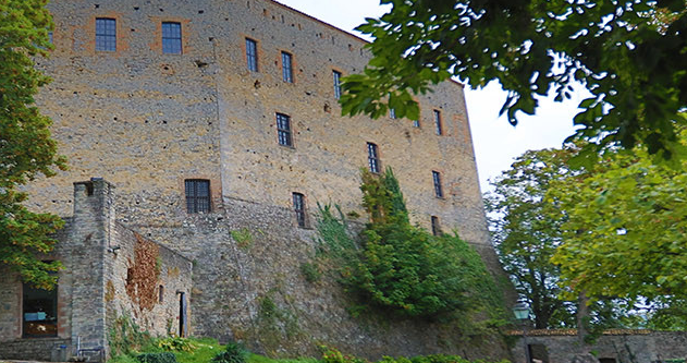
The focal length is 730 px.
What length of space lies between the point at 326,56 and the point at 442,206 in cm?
877

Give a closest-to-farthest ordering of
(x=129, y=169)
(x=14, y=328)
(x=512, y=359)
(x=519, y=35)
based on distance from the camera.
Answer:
(x=519, y=35), (x=14, y=328), (x=129, y=169), (x=512, y=359)

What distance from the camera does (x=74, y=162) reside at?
2500 cm

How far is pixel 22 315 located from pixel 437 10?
17.0m

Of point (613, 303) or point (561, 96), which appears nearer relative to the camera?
point (561, 96)

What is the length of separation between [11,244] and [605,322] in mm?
24136

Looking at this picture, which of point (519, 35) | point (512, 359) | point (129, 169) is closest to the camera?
point (519, 35)

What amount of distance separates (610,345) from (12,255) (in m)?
23.3

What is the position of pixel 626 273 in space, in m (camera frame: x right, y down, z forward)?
(2.76, 0.94, 7.86)

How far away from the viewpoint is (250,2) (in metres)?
30.9

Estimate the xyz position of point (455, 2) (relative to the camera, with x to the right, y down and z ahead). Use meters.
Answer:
(0.45, -0.75, 3.26)

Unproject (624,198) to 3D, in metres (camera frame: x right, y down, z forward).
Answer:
(2.35, 0.17, 6.80)

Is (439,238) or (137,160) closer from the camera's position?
(137,160)

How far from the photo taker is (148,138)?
26255mm

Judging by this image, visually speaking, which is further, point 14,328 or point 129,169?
point 129,169

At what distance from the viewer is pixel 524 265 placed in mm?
35707

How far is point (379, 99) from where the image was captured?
3.70 meters

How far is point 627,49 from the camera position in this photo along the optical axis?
3.22 m

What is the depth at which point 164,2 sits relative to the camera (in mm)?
28600

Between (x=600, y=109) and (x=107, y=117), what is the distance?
24.7 meters

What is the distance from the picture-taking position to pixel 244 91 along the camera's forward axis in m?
29.0

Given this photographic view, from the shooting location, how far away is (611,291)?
8.34 m

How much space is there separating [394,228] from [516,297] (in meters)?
8.60
